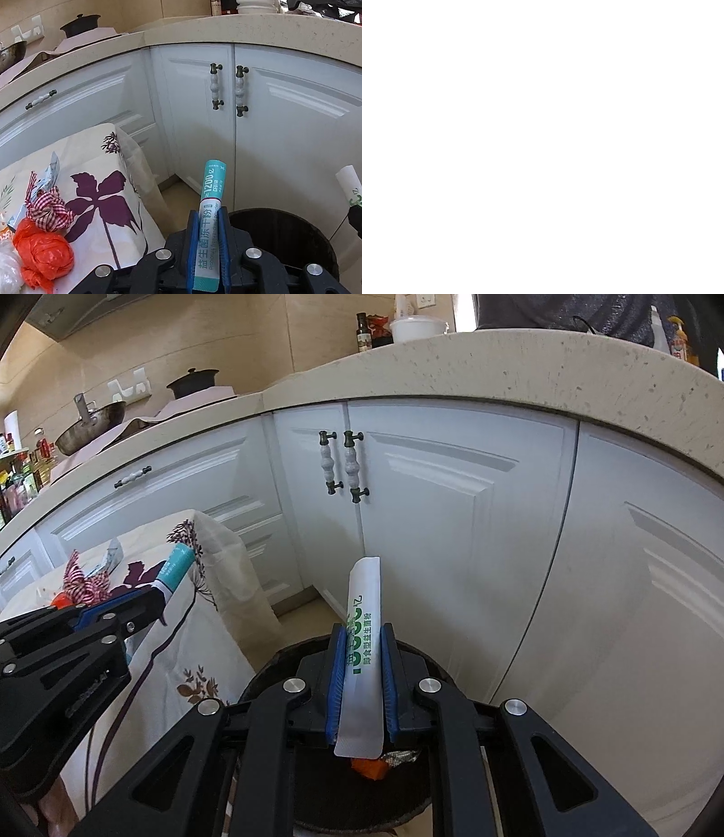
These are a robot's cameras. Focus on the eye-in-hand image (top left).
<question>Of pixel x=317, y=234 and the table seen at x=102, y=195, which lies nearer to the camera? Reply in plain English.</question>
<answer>The table seen at x=102, y=195 is closer.</answer>
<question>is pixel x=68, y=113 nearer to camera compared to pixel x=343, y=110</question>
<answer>no</answer>
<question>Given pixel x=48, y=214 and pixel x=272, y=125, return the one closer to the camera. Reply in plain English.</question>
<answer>Pixel x=48, y=214, I think.</answer>
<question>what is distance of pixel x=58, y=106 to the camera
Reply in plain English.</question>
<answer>I'd say 56.7 cm.</answer>
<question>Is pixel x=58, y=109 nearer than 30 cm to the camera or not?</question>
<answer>no</answer>
